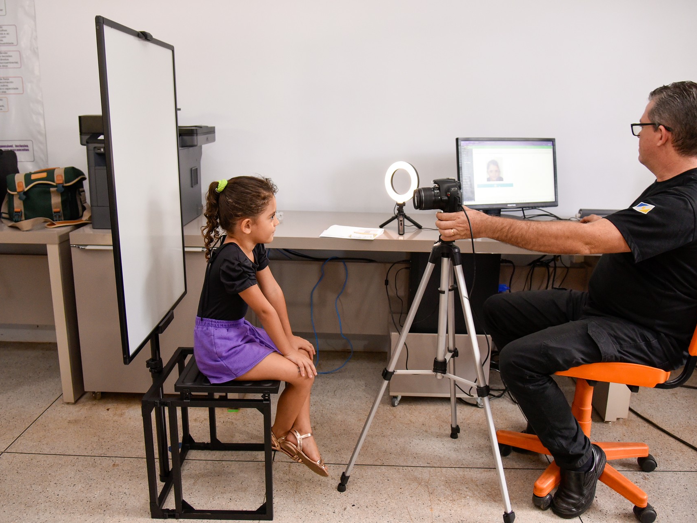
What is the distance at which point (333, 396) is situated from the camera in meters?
2.56

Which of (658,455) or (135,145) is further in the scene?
(658,455)

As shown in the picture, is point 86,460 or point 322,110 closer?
point 86,460

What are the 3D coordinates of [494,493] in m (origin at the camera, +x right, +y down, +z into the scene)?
(0.50, 0.80, 1.92)

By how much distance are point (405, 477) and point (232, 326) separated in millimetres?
821

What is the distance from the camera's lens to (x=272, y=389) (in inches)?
66.1

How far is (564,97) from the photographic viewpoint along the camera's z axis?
8.93 ft

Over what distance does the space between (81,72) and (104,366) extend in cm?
144

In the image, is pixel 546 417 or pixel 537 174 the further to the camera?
pixel 537 174

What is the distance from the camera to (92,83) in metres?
2.78

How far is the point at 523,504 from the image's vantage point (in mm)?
1875

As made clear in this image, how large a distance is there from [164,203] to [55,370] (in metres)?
1.38

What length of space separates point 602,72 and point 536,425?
1813 mm

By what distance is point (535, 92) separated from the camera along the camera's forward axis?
272 cm

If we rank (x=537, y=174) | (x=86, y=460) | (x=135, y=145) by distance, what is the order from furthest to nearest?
(x=537, y=174), (x=86, y=460), (x=135, y=145)

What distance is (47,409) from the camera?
95.1 inches

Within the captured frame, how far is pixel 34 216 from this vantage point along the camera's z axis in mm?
2433

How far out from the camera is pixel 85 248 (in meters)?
2.27

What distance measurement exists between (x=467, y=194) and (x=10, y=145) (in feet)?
7.47

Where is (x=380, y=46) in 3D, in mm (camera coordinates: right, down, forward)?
(153, -1034, 2700)

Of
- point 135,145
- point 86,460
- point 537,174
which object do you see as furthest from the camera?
point 537,174

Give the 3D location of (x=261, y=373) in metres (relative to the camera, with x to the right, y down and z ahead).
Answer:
(-0.27, 0.35, 1.76)

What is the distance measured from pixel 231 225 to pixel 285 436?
2.48 ft
